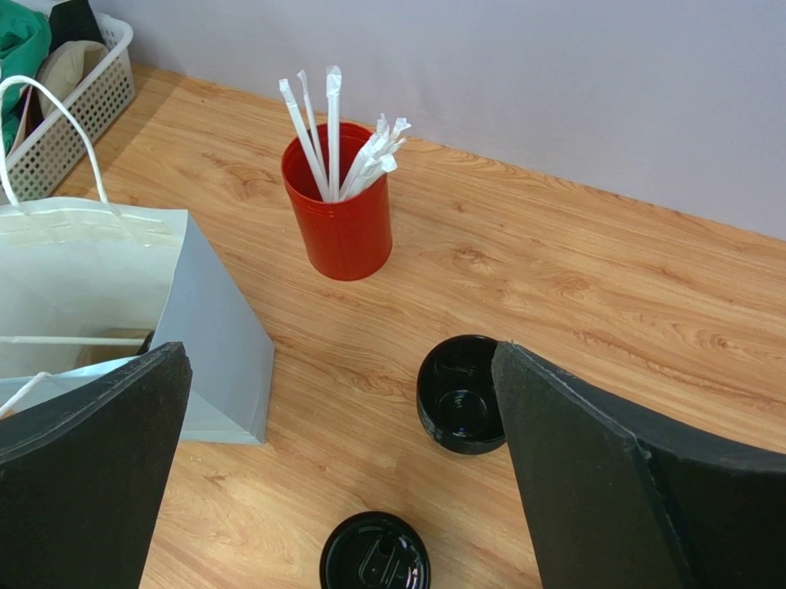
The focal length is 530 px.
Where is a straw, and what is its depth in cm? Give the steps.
Pixel: (286, 87)
Edge pixels: (282, 78), (326, 192)
Apparent span = sqrt((326 - 282)**2 + (192 - 78)**2) = 122 px
True span ~ 12.2 cm
Distance from the camera = focal length * true span / apparent span = 530 * 12.2 / 122 = 53.0 cm
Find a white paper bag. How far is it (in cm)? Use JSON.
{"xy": [52, 267], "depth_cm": 46.9}
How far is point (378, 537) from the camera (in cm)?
44.1
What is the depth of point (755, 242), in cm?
59.3
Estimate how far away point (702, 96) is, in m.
0.496
